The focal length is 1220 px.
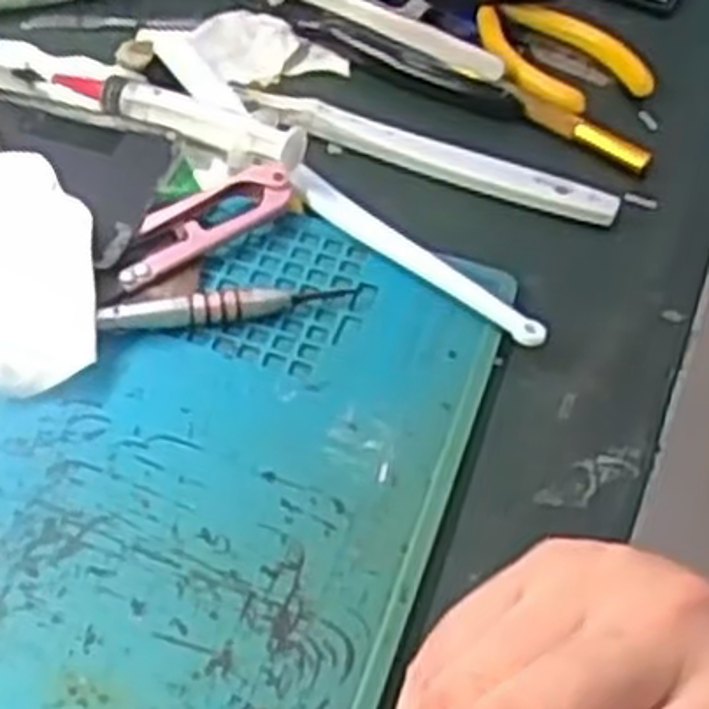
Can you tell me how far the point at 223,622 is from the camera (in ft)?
0.958

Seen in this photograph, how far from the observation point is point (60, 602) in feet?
0.946

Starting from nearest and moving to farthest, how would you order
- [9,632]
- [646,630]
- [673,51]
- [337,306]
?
1. [646,630]
2. [9,632]
3. [337,306]
4. [673,51]

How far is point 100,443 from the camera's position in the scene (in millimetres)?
324

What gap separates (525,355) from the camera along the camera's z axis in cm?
36.7

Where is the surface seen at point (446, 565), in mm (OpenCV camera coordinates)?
(23, 54, 318)

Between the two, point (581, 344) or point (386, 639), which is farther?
point (581, 344)

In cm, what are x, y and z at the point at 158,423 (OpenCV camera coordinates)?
(-5.4, 1.9, 33.1)

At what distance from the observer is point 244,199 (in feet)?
1.294

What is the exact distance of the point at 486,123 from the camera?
0.447 m

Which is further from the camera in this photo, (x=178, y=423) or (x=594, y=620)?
(x=178, y=423)

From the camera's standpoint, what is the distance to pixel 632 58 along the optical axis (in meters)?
0.480

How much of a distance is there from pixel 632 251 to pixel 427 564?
14.9cm

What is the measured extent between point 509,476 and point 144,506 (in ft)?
0.324

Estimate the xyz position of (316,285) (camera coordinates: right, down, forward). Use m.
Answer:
(-0.012, -0.021, 0.378)

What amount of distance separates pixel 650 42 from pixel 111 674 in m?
0.339

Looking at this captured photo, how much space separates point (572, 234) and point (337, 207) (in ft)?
0.256

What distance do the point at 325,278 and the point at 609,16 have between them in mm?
198

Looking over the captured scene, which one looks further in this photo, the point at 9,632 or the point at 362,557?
the point at 362,557

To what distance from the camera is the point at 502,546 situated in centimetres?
32.4

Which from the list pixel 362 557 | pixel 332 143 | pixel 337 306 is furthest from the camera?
pixel 332 143

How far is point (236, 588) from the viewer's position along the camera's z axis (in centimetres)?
29.9
